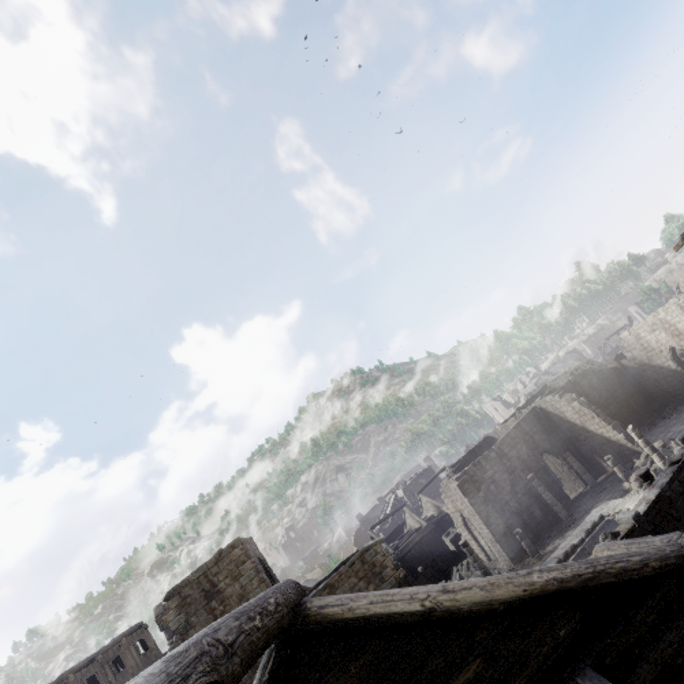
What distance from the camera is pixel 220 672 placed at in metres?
2.92

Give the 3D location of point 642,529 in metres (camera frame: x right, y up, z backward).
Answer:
(9.27, -5.75, -13.30)

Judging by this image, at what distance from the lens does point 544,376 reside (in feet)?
255

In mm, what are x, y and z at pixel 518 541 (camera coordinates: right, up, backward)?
(12803, -14389, -31713)

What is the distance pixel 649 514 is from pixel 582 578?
35.7ft

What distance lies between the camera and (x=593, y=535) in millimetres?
26485

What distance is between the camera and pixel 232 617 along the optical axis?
12.1ft

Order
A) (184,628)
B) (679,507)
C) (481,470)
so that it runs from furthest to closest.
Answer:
(481,470) → (184,628) → (679,507)

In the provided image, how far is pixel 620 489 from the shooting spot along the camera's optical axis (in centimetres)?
2883

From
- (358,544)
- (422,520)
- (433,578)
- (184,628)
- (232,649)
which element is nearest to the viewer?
(232,649)

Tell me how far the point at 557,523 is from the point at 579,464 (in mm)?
4711

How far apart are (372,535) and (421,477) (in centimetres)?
1842

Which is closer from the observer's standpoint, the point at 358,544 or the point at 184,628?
the point at 184,628

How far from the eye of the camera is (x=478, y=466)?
33.6 metres

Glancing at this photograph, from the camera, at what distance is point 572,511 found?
3190 cm

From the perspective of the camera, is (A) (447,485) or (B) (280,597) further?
(A) (447,485)

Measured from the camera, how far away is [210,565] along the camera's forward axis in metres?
22.7

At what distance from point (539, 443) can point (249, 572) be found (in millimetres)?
24315

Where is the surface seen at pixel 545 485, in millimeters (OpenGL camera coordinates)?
(15781, -11048, -33589)

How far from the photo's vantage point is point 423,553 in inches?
1788

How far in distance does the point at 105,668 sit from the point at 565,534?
1268 inches

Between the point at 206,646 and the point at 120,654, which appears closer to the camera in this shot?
the point at 206,646

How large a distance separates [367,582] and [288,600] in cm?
2138
